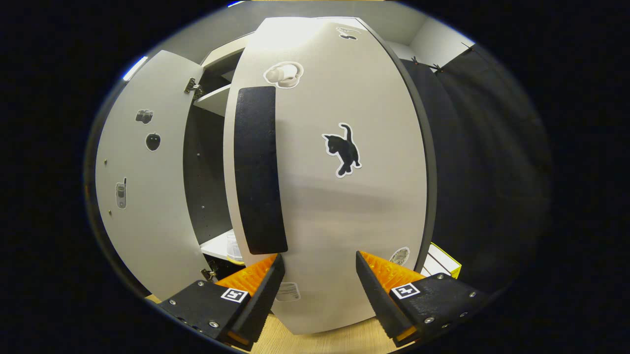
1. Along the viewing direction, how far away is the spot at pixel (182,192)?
Approximately 28.2 cm
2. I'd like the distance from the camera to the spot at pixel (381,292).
Approximately 6.8 cm
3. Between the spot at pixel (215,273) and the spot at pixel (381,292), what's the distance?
Approximately 47.4 cm
